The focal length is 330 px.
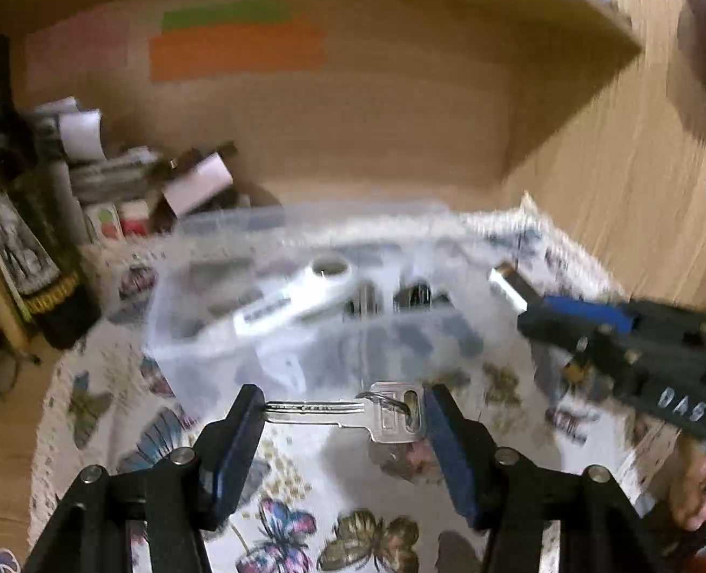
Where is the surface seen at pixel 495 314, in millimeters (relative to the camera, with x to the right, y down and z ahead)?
(97, 18, 211)

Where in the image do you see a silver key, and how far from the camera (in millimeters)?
[362, 413], 117 millimeters

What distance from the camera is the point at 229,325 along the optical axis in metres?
0.236

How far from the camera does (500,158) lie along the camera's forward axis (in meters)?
0.496

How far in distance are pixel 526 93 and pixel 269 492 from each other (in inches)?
23.33

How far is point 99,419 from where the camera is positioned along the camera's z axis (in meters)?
0.169

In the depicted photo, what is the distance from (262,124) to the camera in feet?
1.185

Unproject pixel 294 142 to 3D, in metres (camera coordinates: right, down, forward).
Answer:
(-0.072, -0.184, 0.388)

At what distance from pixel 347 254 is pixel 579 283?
1.038 feet

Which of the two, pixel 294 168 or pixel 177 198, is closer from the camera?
pixel 177 198

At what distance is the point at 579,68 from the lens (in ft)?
0.990

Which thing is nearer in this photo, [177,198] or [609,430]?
[609,430]

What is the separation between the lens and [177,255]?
8.97 inches

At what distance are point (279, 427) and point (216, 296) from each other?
0.496 ft

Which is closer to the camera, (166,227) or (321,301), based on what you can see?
(321,301)

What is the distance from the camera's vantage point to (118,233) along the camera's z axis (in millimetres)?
261

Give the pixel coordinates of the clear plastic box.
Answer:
[216, 332]

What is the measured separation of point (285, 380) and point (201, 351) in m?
0.056

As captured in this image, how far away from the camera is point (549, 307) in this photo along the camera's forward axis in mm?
152
